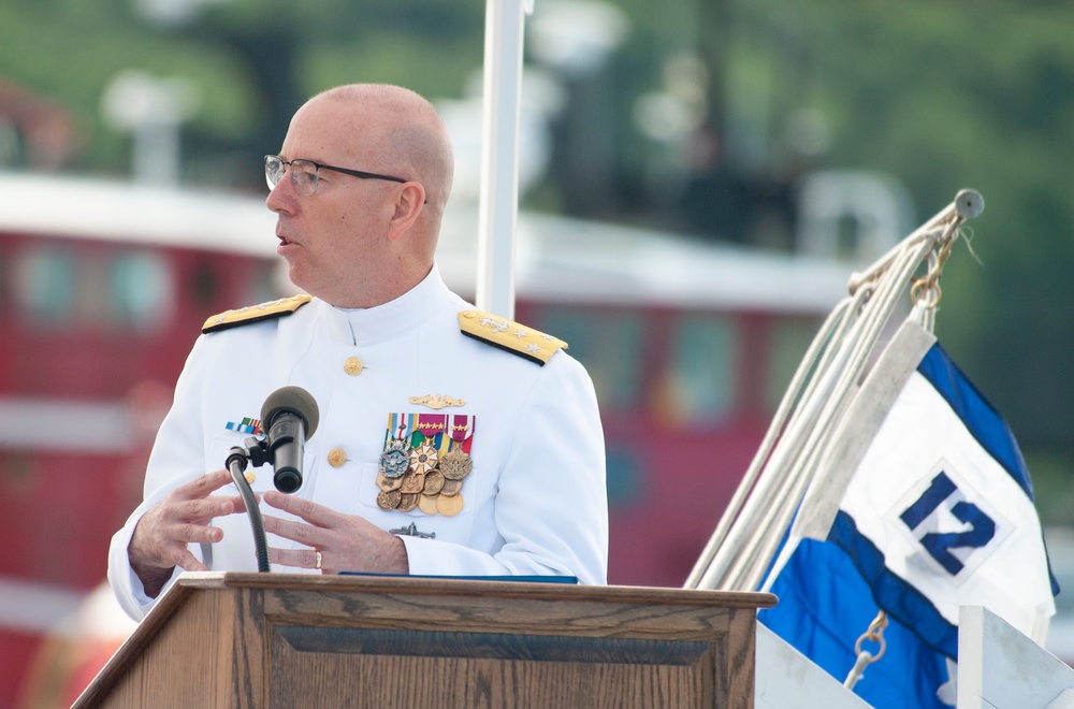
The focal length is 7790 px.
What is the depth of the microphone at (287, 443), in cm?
866.1
